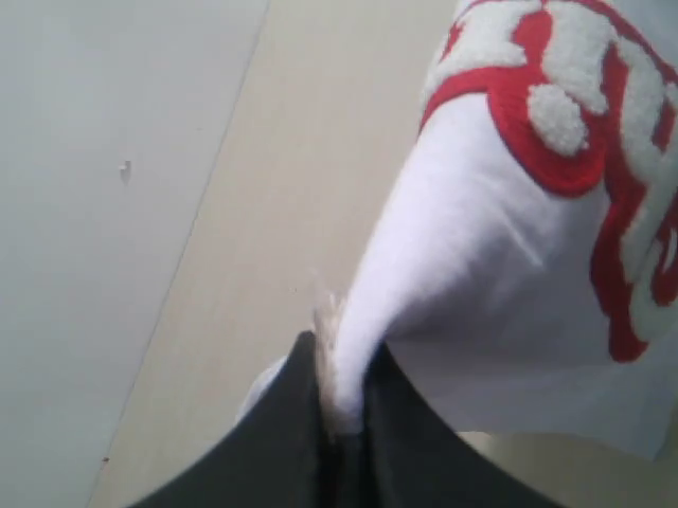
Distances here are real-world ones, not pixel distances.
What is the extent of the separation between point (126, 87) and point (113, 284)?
0.247 meters

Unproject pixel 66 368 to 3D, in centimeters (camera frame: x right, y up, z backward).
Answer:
(-33.3, -17.1, -64.8)

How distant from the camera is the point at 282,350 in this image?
59.5 cm

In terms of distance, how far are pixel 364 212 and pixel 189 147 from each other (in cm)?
29.0

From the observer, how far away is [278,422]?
0.079 metres

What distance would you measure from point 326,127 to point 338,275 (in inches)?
7.45

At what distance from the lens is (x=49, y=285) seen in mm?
605

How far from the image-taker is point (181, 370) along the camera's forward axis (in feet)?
2.238

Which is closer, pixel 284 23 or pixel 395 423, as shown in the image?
pixel 395 423

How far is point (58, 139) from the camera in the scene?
57.4cm

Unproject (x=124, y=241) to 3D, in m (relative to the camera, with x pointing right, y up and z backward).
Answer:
(-0.272, -0.015, -0.671)

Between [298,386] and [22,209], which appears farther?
[22,209]

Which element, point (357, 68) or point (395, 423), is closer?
point (395, 423)

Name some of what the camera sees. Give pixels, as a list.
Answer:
- red logo [593, 127]
- white T-shirt [466, 243]

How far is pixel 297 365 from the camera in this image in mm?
97

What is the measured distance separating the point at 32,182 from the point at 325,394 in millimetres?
578

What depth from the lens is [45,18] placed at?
20.90 inches

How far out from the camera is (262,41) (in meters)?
0.757
